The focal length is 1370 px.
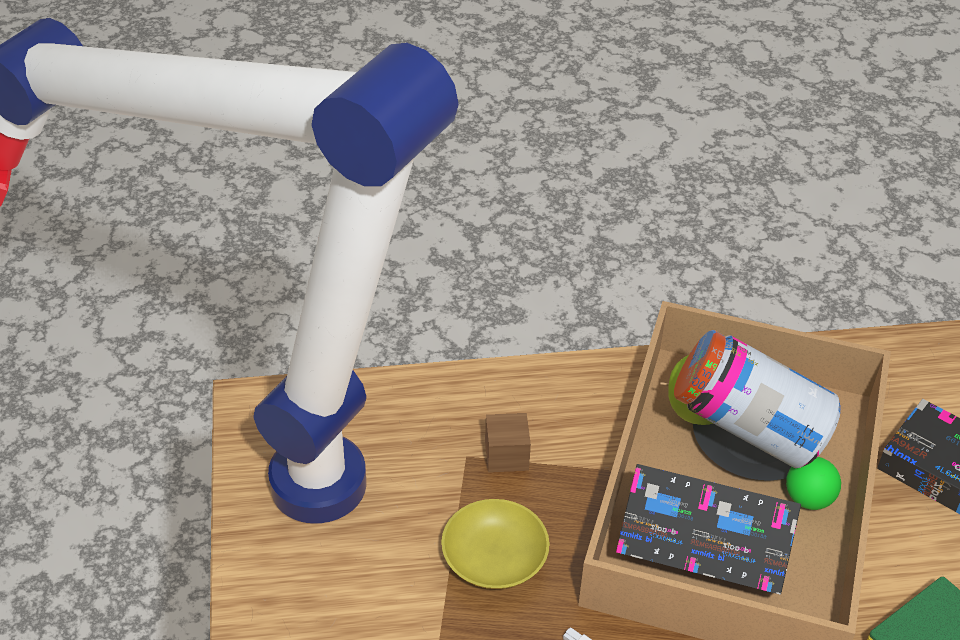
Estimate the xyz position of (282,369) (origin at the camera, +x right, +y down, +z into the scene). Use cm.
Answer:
(-40.3, 10.1, 279.4)

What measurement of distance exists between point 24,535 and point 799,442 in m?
1.618

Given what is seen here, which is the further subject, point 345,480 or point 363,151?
point 345,480

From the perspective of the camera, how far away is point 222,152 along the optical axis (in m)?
3.285

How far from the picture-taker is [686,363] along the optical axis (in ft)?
4.765

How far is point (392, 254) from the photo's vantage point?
304.3 cm

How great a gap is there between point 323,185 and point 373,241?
2107mm

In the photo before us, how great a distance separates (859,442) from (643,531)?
323mm

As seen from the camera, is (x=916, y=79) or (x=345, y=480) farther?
(x=916, y=79)

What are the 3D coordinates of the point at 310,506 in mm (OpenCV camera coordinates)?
(-176, 193, 1419)

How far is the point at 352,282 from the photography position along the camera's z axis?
1.173 metres

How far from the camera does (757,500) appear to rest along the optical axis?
134.4 cm

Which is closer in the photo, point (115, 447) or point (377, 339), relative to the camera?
point (115, 447)

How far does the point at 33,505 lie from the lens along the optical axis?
2.542m

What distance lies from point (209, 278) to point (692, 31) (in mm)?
1524

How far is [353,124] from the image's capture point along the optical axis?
1.015 m

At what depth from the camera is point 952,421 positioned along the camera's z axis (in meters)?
1.512

